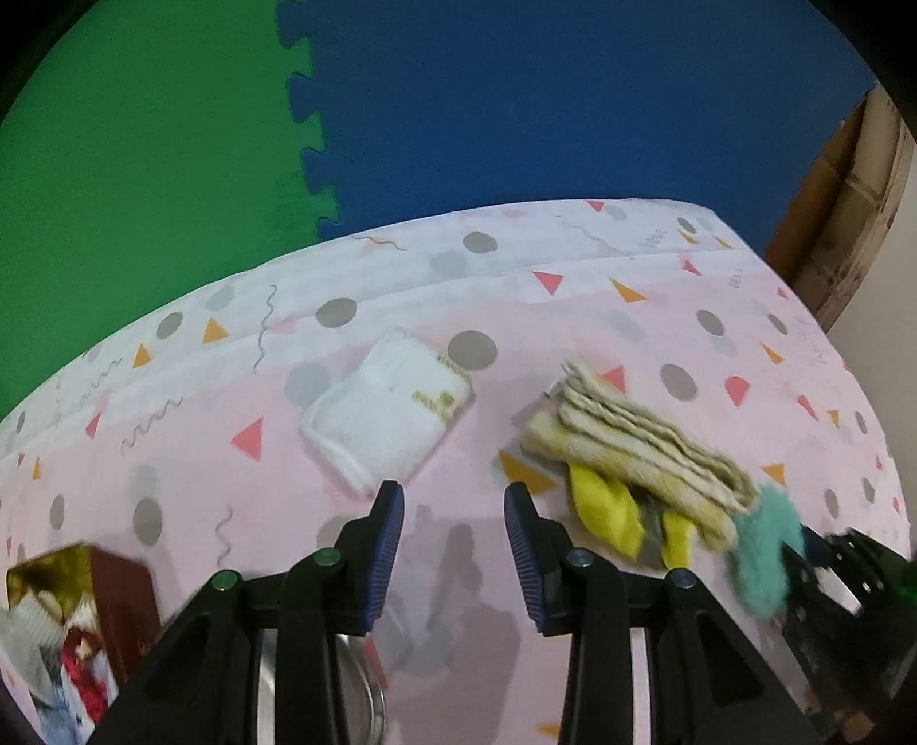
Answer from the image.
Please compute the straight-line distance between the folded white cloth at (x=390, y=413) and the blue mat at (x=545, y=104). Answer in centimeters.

32.7 cm

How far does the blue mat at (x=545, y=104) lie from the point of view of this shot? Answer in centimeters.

24.8 cm or so.

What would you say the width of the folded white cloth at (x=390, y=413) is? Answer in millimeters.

83 mm, roughly.

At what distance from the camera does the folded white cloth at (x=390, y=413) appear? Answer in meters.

Roughly 0.174 m from the viewpoint.

